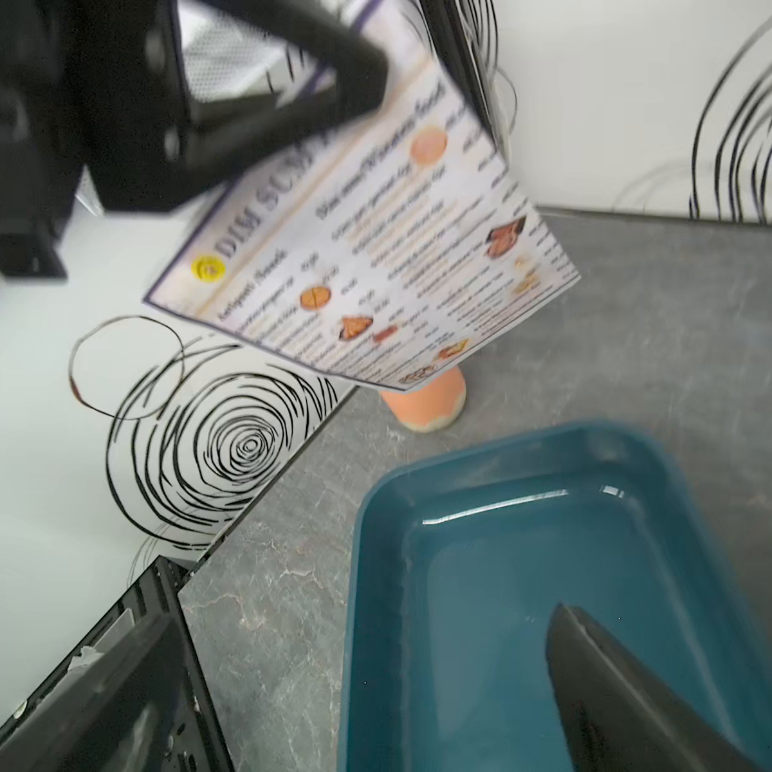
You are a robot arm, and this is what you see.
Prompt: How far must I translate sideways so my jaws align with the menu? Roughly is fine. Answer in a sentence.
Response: The lateral move that lines the hand up with the menu is 3 mm to the right.

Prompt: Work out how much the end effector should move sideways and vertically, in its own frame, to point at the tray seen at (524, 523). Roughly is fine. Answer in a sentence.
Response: The in-plane displacement from the gripper axis to the tray seen at (524, 523) amounts to 139 mm to the right and 185 mm down.

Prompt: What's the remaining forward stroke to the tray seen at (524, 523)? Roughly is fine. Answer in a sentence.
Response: The tray lies ahead of the gripper tips, along the gripper axis, by 227 mm.

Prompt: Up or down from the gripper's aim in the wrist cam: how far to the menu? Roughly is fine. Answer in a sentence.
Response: Relative to where the jaws point in the wrist view, the menu is 50 mm up.

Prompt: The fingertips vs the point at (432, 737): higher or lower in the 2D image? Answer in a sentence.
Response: The fingertips are higher in the 2D image.

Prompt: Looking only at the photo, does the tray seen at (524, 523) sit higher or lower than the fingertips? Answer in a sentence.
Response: The tray seen at (524, 523) is higher in the photo.

